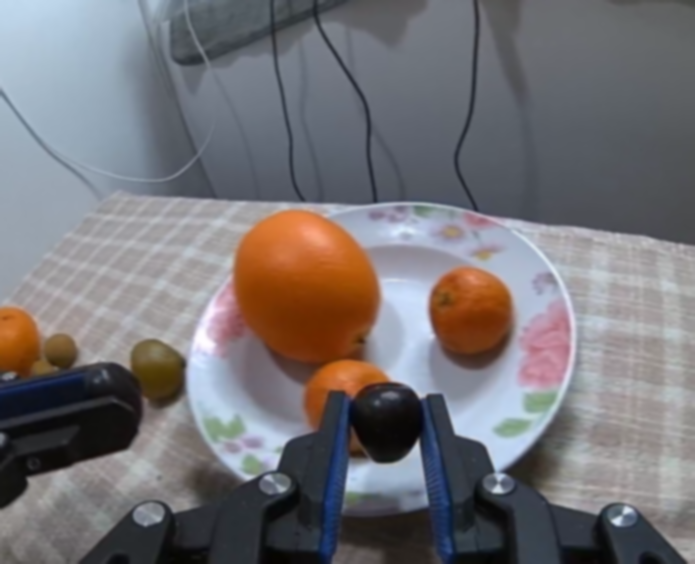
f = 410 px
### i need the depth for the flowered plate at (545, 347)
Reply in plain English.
The z-distance from the camera to the flowered plate at (545, 347) is 0.154 metres.

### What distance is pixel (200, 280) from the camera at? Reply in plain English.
Pixel (200, 280) sits 0.289 metres from the camera.

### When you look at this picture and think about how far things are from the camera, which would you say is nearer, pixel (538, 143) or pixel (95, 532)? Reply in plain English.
Looking at pixel (538, 143) and pixel (95, 532), what sits nearer the lens is pixel (95, 532).

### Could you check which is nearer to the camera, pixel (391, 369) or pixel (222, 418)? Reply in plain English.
Looking at pixel (391, 369) and pixel (222, 418), what sits nearer the lens is pixel (222, 418).

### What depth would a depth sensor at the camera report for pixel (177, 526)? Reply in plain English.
From where the picture was taken, pixel (177, 526) is about 0.068 metres away.

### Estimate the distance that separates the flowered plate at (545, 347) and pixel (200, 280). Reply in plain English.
The straight-line distance between the flowered plate at (545, 347) and pixel (200, 280) is 0.234 metres.

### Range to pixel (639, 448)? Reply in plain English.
The distance between the camera and pixel (639, 448) comes out to 0.133 metres.

